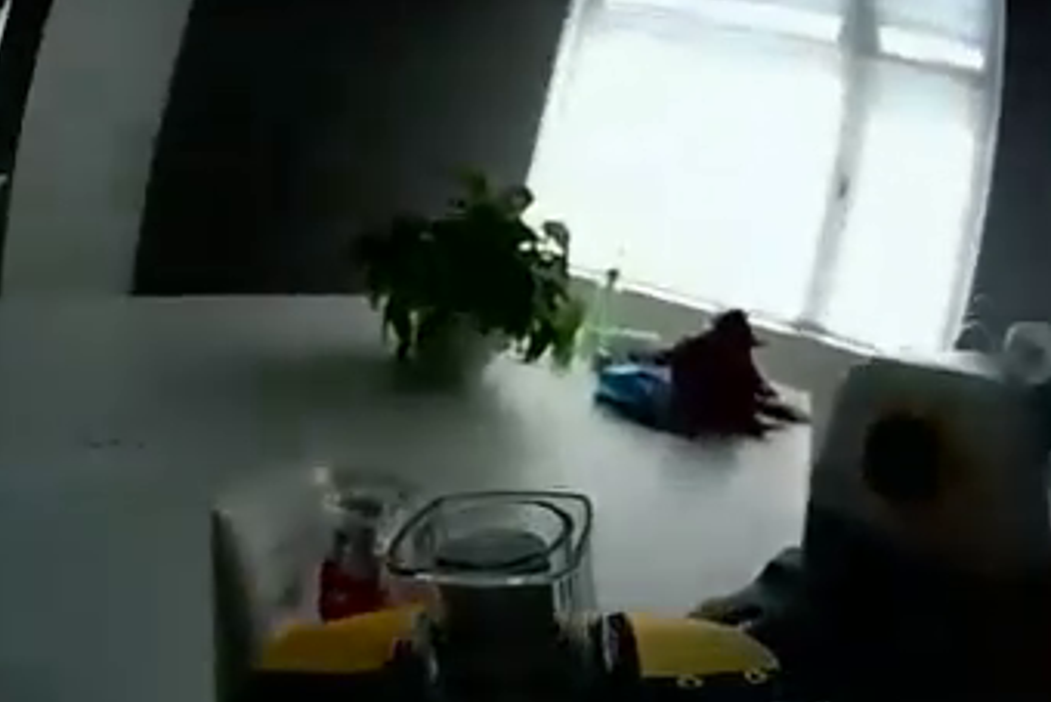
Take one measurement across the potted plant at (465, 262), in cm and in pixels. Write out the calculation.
True size ≈ 26.8 cm
Endpoints: (454, 202), (485, 360)
Size in pixels = √((485 − 454)² + (360 − 202)²) = 161 px
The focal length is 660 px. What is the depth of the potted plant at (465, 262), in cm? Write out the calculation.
Distance from the camera = focal length × true size ÷ size in pixels = 660 × 26.8 ÷ 161 = 109.9 cm
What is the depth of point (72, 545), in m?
0.366
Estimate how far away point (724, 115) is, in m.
2.422
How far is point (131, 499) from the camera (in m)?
0.455
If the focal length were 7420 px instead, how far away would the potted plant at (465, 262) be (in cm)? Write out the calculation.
Distance from the camera = focal length × true size ÷ size in pixels = 7420 × 26.8 ÷ 161 = 1235.1 cm
